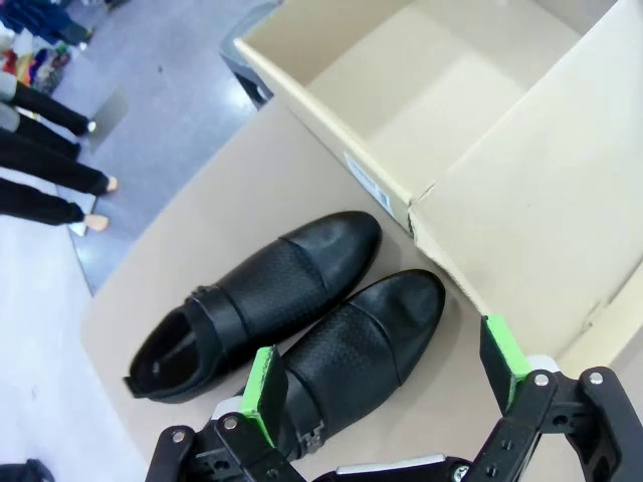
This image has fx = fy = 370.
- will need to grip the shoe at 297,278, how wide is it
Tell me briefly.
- The true width of the shoe at 297,278 is 7 centimetres.
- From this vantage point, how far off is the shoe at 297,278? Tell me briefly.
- In this image, the depth of the shoe at 297,278 is roughly 31 centimetres.
